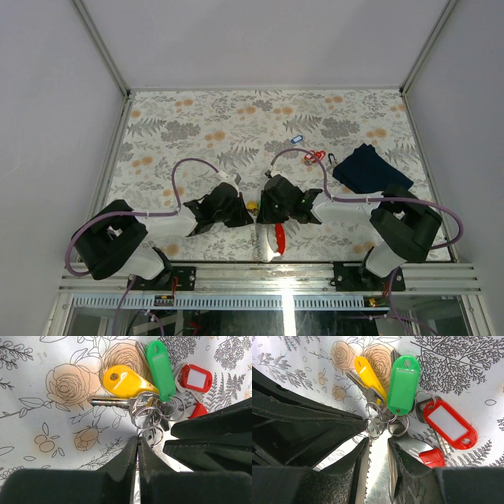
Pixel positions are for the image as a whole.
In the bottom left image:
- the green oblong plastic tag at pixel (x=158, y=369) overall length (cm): 5
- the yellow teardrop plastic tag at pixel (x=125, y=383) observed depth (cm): 12
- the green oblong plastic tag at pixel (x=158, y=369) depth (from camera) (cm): 13
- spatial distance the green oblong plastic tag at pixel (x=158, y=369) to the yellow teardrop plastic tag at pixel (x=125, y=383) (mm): 31
